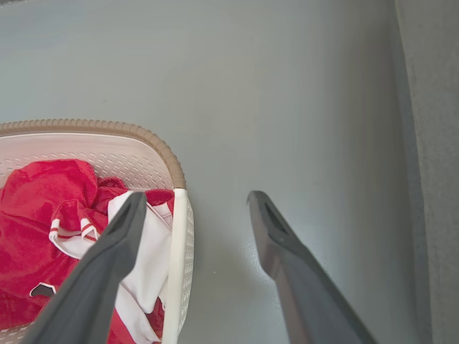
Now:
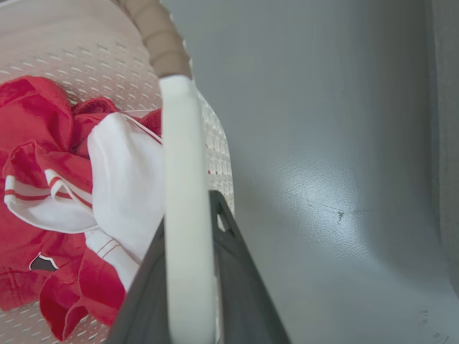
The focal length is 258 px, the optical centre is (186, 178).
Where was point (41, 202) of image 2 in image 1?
[69, 240]
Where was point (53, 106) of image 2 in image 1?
[87, 179]
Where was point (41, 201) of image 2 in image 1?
[69, 239]
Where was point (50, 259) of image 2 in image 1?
[52, 287]
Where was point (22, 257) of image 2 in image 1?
[23, 285]
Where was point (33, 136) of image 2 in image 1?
[73, 196]
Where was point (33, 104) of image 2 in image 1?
[71, 175]
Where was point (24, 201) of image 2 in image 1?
[59, 237]
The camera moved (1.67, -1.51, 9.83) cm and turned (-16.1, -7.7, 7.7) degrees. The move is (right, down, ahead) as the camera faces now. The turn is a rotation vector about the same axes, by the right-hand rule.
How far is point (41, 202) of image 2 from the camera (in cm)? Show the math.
Match in image 1: (69, 240)
Lens distortion: small
With the camera's turn undone = (69, 240) rotated by (16.1, 7.7, -7.7) degrees = (116, 177)
Shift in x = 116 - 41 = 75 px
Pixels from centre = 116 - 186 = -70 px
Depth = (focal length · move right - pixels from centre · move ahead) / shift = (258 · 1.67 - (-70) · 9.83) / 75 = (430.86 - (-688.1)) / 75 = 1118.96 / 75 = 14.9 cm
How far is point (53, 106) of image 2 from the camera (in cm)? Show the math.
Match in image 1: (87, 179)
Lens distortion: small
With the camera's turn undone = (87, 179) rotated by (16.1, 7.7, -7.7) degrees = (119, 117)
Shift in x = 119 - 53 = 66 px
Pixels from centre = 119 - 186 = -67 px
Depth = (focal length · move right - pixels from centre · move ahead) / shift = (258 · 1.67 - (-67) · 9.83) / 66 = (430.86 - (-658.61)) / 66 = 1089.47 / 66 = 16.5 cm
